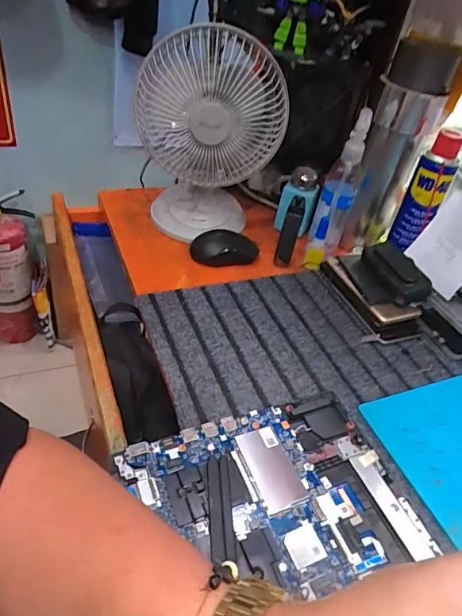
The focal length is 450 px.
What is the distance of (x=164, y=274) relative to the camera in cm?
62.7

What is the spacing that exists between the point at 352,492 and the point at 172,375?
0.702 ft

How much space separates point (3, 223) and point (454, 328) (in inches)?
50.64

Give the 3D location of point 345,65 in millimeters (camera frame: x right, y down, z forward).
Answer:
(188, -396, 730)

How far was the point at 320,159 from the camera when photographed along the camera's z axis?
0.873 metres

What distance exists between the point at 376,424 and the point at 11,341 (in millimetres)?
1394

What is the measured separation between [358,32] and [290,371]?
55.8 cm

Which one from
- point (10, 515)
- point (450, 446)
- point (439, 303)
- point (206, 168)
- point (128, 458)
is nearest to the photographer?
point (10, 515)

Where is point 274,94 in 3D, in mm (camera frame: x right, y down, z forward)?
(60, -297, 620)

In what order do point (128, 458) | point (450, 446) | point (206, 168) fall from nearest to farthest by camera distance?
point (128, 458) → point (450, 446) → point (206, 168)

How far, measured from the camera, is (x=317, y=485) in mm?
405

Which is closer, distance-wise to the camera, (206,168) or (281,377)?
(281,377)

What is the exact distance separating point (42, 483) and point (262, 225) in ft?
1.957

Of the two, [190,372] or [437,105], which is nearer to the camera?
[190,372]

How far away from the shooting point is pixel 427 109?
2.023 ft

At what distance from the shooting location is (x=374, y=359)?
1.809ft

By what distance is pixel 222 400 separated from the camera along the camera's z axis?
0.469m

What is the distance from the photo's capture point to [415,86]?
2.004 feet

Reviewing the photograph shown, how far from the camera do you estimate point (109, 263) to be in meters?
0.791

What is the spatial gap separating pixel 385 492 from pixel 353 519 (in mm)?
45

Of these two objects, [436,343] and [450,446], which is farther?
[436,343]

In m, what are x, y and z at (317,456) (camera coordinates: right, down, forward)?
(0.083, 0.143, 0.431)

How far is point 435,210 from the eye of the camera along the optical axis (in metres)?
0.641
